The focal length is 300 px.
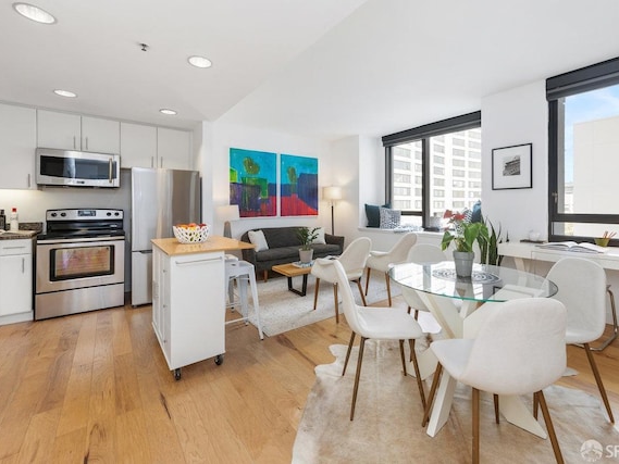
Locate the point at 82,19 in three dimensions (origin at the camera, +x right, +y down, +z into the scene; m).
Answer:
(-1.38, -1.30, 1.91)

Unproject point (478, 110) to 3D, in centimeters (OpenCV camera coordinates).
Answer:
(234, -168, 405)

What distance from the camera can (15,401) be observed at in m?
1.95

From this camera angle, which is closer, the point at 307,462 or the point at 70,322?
the point at 307,462

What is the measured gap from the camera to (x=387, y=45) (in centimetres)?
252

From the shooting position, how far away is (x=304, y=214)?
5.89 meters

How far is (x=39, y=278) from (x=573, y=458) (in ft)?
14.8

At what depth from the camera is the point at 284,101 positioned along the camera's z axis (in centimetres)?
396

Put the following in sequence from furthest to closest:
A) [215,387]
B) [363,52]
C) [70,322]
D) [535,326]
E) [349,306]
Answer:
[70,322], [363,52], [215,387], [349,306], [535,326]

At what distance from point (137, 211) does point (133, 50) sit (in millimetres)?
1982

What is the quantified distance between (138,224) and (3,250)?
3.87ft

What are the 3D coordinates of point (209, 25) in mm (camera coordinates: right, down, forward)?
(-618, -1290, 1917)

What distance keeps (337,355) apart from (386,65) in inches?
107

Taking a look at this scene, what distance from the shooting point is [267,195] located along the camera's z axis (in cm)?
543

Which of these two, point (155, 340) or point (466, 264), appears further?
point (155, 340)

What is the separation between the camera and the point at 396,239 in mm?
4993

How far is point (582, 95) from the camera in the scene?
9.95 feet

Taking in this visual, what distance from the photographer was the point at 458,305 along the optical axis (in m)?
2.32

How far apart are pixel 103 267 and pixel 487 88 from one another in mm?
4892

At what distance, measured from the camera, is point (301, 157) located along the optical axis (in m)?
5.85

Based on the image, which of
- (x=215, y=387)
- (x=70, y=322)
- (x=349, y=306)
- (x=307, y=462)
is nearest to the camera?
(x=307, y=462)

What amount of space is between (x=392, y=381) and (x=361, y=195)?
4.03 meters

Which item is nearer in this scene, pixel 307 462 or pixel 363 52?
pixel 307 462
